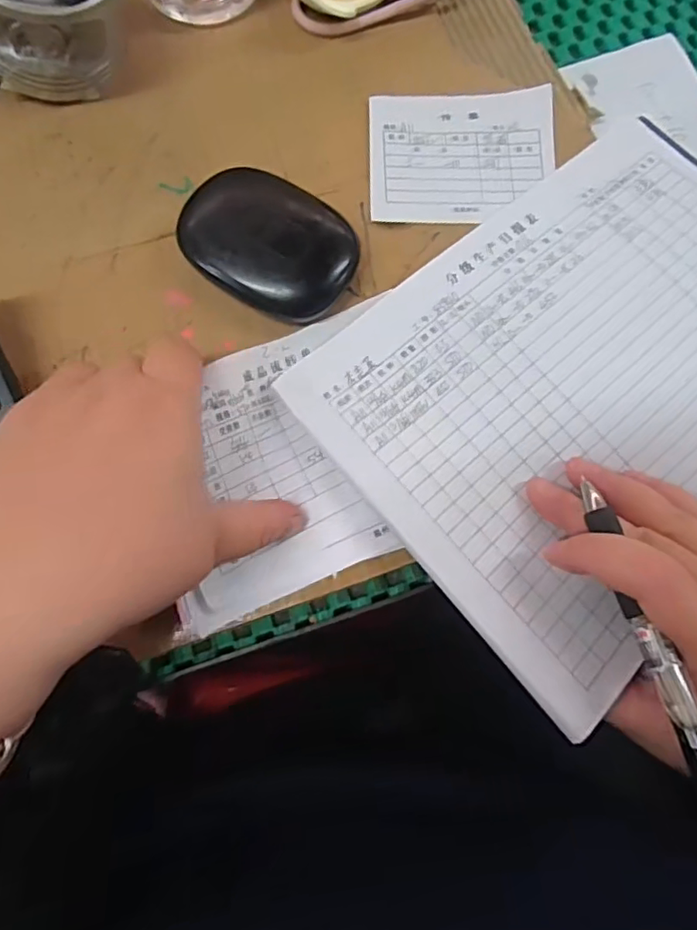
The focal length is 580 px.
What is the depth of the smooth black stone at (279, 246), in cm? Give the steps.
Edges: (187, 199), (348, 288)
Actual size ≈ 9.1 cm
Apparent size = √((348 - 187)² + (288 - 199)²) = 184 px
Distance from the camera = focal length · actual size / apparent size = 580 · 9.1 / 184 = 28.7 cm
